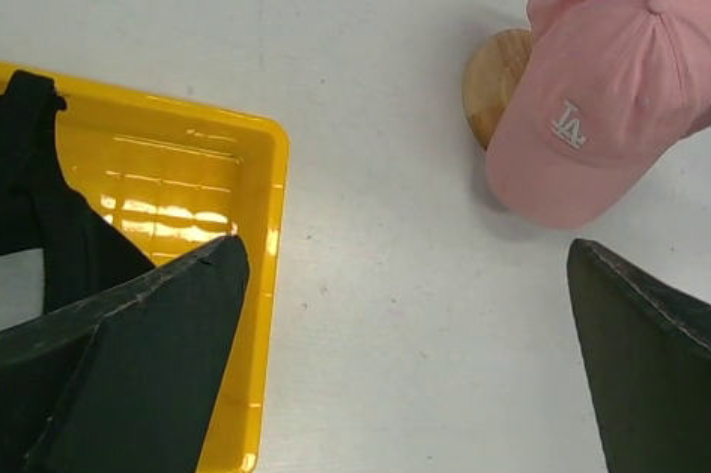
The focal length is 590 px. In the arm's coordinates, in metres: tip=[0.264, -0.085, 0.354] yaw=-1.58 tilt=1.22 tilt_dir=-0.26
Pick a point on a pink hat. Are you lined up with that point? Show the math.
Pink hat: at (636, 26)
Going straight down, the gripper lands at: (162, 308)
Offset right in the image ≈ 0.262 m
Offset up in the image ≈ 0.199 m
Image right, in the arm's axes = (cos(yaw), sin(yaw)) = (cos(-1.58), sin(-1.58)) = (-0.009, -1.000)
Image up, in the arm's axes = (-sin(yaw), cos(yaw)) = (1.000, -0.009)
Move = offset right · image right + offset up · image up = 0.262 · (-0.009, -1.000) + 0.199 · (1.000, -0.009) = (0.197, -0.264) m
Target = tip + move = (0.264, -0.085) + (0.197, -0.264) = (0.461, -0.349) m
Distance to move = √(0.197² + (-0.264)²) = 0.329 m
Lined up (within 0.02 m)? 0.329 ≥ 0.02, so no
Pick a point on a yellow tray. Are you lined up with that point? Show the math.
Yellow tray: at (182, 173)
Going straight down, the gripper lands at: (162, 308)
Offset right in the image ≈ 0.003 m
Offset up in the image ≈ 0.100 m
Image right, in the arm's axes = (cos(yaw), sin(yaw)) = (cos(-1.58), sin(-1.58)) = (-0.009, -1.000)
Image up, in the arm's axes = (-sin(yaw), cos(yaw)) = (1.000, -0.009)
Move = offset right · image right + offset up · image up = 0.003 · (-0.009, -1.000) + 0.100 · (1.000, -0.009) = (0.100, -0.004) m
Target = tip + move = (0.264, -0.085) + (0.100, -0.004) = (0.364, -0.089) m
Distance to move = √(0.100² + (-0.004)²) = 0.100 m
Lined up (within 0.02 m)? 0.100 ≥ 0.02, so no
